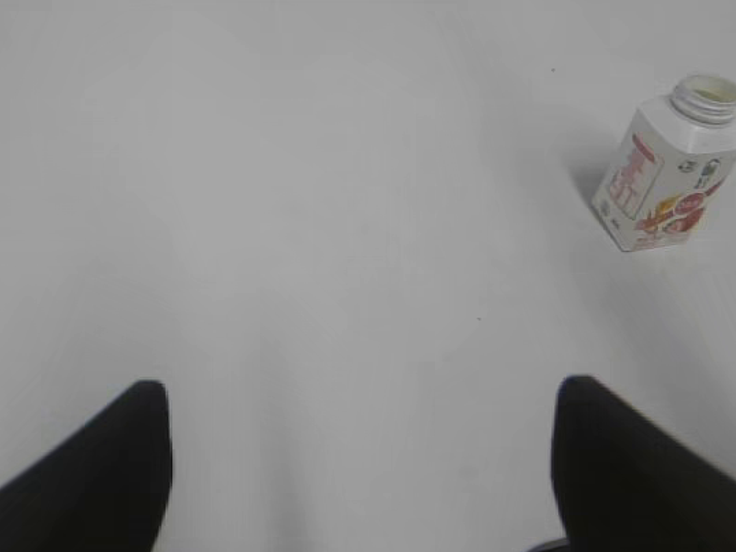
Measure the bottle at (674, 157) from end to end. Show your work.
Physical size ≈ 12.5 cm
Opposite edges: (624, 251), (718, 77)
Size in the image = √((718 − 624)² + (251 − 77)²) = 198 px
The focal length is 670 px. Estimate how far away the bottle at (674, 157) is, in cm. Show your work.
Depth = focal length × physical size ÷ size in the image = 670 × 12.5 ÷ 198 = 42.3 cm
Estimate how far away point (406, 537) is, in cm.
33.2
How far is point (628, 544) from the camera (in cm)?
9.2
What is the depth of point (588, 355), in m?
0.409
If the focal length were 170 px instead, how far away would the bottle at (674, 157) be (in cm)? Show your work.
Depth = focal length × physical size ÷ size in the image = 170 × 12.5 ÷ 198 = 10.7 cm
